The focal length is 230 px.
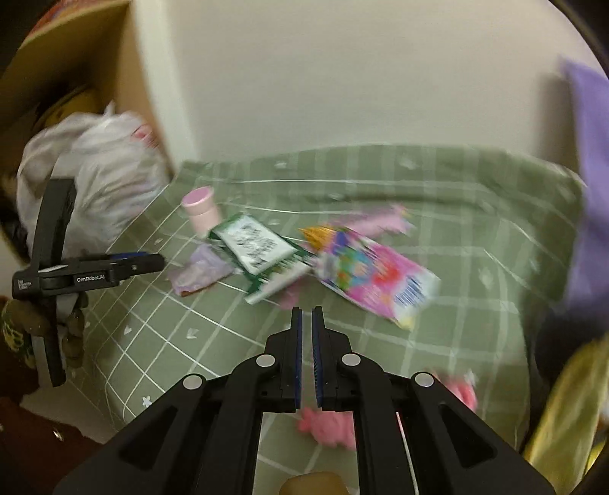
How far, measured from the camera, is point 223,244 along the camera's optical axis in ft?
0.888

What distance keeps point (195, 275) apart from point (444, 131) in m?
0.349

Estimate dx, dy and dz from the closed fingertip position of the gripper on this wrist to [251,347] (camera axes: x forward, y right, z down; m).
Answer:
(0.077, -0.051, 0.048)

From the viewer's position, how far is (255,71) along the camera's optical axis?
10.05 inches

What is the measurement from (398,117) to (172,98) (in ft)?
1.257

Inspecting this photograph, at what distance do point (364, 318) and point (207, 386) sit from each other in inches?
6.92

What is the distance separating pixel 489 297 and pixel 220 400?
22.0cm

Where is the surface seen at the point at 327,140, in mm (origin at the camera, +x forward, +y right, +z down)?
(290, 30, -157)

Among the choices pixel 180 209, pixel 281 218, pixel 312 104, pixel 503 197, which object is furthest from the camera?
pixel 180 209

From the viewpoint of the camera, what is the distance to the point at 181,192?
379 millimetres

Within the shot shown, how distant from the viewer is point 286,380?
0.234 feet

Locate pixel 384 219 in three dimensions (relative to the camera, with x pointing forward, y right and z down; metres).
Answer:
(0.255, 0.090, -0.043)

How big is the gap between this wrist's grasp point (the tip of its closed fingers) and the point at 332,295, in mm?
112

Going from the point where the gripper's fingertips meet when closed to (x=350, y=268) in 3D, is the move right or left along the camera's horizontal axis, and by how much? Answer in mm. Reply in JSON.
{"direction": "right", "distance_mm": 42}

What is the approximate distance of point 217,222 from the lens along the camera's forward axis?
33.1 cm

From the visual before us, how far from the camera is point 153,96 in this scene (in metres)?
0.278

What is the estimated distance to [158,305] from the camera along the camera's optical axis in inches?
9.76

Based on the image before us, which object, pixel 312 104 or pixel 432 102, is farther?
pixel 312 104

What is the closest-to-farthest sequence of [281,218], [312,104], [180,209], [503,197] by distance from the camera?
[503,197], [312,104], [281,218], [180,209]

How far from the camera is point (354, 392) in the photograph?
0.067 meters

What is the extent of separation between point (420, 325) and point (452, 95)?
248 mm

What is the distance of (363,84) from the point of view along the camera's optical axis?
0.216m

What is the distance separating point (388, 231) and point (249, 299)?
16.4cm

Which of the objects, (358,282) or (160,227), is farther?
(160,227)

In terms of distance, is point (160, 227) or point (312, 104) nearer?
point (312, 104)

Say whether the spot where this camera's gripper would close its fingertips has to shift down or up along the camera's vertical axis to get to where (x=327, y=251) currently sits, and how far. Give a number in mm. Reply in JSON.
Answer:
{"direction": "up", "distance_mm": 42}

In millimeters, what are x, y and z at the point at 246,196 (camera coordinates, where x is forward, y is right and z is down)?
(382, -98, -102)
